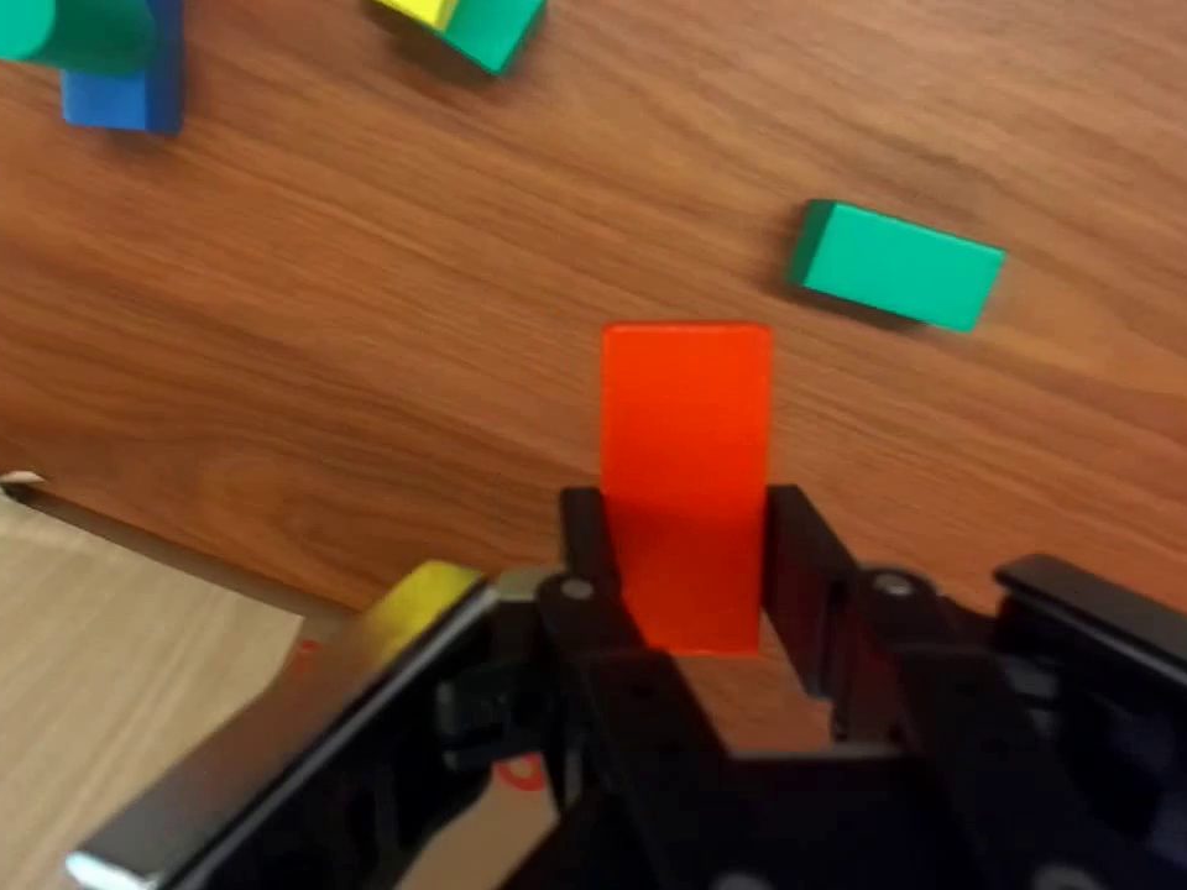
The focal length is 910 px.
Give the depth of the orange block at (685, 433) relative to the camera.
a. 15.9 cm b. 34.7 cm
a.
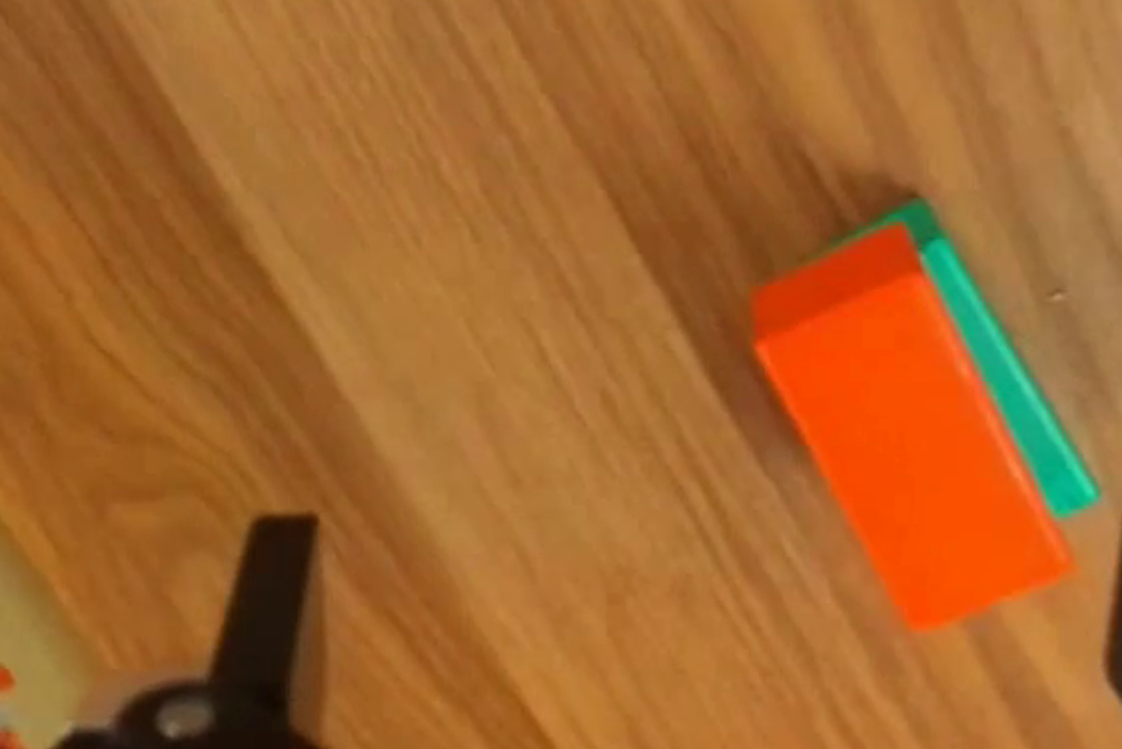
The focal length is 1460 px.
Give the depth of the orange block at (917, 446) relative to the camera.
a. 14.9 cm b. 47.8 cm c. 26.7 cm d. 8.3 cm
c.
